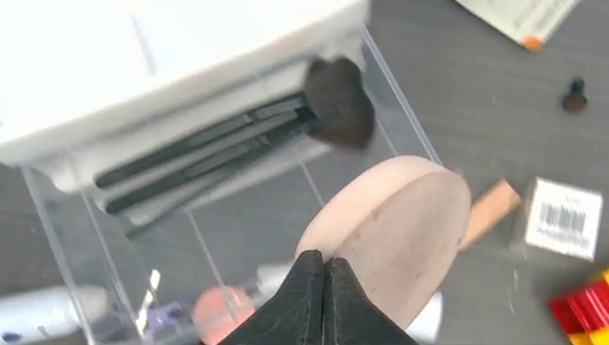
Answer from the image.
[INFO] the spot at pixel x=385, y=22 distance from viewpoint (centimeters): 53.5
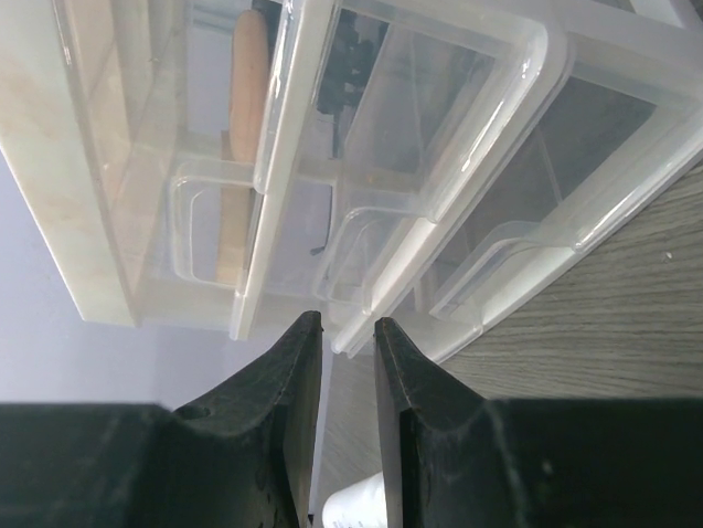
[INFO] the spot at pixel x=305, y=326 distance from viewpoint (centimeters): 13.2
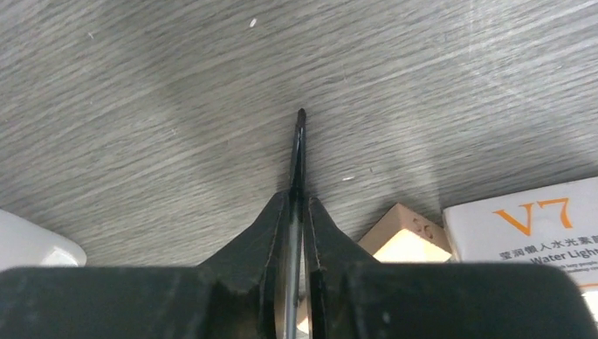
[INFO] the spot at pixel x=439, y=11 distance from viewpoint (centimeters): 10.7
